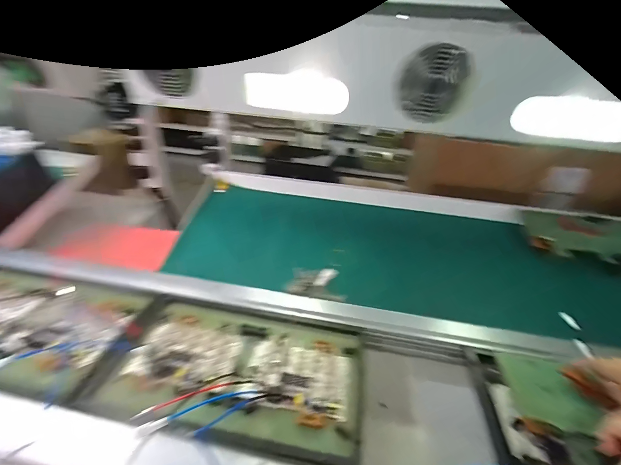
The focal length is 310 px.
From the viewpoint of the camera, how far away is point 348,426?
361 millimetres

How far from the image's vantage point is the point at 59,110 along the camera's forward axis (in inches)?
73.24

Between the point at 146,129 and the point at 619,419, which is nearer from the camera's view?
the point at 619,419

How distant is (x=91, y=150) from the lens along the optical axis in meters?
2.068

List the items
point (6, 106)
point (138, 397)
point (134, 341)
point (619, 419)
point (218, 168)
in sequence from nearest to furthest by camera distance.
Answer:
1. point (619, 419)
2. point (138, 397)
3. point (134, 341)
4. point (218, 168)
5. point (6, 106)

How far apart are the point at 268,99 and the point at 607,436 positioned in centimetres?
63.8

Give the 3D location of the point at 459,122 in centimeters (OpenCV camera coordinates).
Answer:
(56.3, -41.8, 116.6)

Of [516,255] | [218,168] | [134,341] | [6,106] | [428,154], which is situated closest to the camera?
[134,341]

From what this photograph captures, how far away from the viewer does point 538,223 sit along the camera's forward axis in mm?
791

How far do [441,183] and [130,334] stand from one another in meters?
1.391

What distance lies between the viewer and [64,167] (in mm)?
784

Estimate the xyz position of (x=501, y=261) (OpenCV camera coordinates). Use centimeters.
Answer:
(52.2, 8.0, 84.1)

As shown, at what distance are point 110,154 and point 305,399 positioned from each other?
7.712 feet

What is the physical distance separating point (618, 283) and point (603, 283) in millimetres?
23

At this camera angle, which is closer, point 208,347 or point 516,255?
point 208,347

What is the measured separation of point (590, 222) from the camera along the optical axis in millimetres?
673

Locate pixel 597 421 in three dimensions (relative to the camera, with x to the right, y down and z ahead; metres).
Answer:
(0.296, 0.196, 0.318)

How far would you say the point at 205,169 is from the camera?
904mm

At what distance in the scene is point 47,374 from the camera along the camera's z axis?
0.388 m

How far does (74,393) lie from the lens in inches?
14.89

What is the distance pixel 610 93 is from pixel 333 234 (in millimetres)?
600

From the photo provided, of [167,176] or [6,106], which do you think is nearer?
[167,176]

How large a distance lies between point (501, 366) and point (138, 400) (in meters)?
0.474
